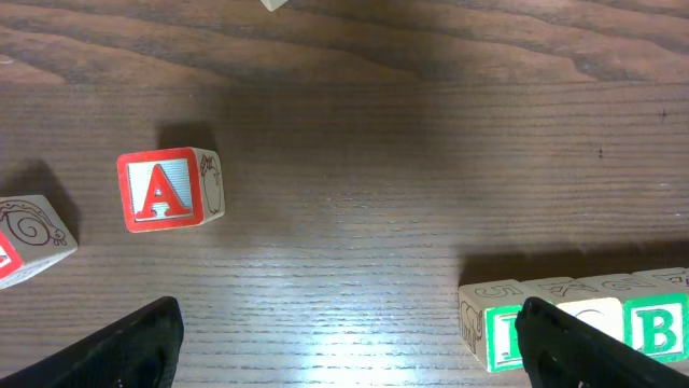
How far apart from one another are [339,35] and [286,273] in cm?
11.5

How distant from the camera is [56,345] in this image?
162 mm

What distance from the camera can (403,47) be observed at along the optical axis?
165 mm

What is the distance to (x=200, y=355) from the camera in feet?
0.55

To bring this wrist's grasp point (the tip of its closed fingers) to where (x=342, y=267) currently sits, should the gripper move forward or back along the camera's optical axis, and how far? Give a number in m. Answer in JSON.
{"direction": "forward", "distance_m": 0.074}

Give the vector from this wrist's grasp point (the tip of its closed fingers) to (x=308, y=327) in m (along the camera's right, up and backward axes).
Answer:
(-0.018, -0.031, -0.075)

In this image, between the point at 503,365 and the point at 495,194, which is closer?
the point at 503,365

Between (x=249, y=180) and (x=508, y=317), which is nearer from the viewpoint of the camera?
(x=508, y=317)

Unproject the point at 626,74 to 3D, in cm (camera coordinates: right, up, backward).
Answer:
(14.0, 6.0, -17.3)

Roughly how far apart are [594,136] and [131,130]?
22.4 cm

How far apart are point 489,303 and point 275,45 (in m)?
0.15

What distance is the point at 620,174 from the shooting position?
17.6 centimetres

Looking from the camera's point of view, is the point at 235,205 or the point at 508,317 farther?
the point at 235,205

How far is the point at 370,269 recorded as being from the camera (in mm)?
170

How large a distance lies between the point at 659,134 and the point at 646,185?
2.7cm

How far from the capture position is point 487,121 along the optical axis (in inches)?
6.70

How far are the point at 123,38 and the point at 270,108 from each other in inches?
2.87

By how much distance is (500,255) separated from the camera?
0.572 feet

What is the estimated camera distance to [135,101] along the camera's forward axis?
0.16m

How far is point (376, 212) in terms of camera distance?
169 millimetres

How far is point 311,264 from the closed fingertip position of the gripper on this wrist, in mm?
75

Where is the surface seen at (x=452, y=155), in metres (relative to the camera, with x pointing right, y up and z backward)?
(0.051, 0.019, -0.170)

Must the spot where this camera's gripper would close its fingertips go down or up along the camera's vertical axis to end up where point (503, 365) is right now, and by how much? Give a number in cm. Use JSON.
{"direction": "down", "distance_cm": 3.8}

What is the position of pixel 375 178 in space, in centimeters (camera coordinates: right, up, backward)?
(1.3, 0.8, -16.8)

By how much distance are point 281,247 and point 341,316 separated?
4.5 centimetres
